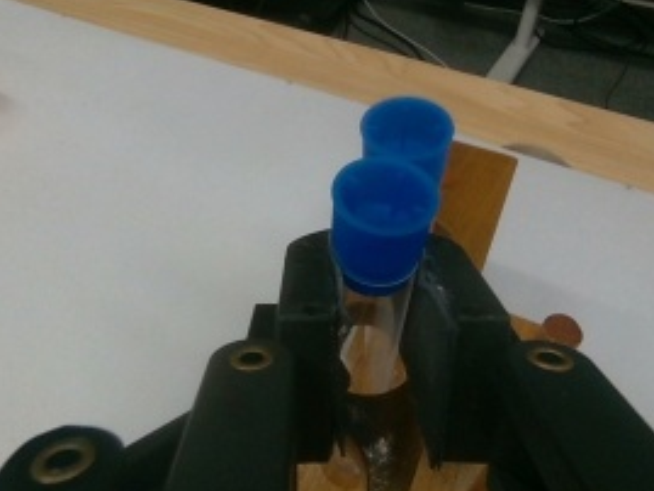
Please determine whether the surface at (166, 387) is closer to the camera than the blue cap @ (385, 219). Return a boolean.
False
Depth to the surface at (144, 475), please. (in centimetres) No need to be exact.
About 6 cm
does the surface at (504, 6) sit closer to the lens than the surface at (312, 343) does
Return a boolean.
False
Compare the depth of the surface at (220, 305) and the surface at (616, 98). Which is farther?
The surface at (616, 98)
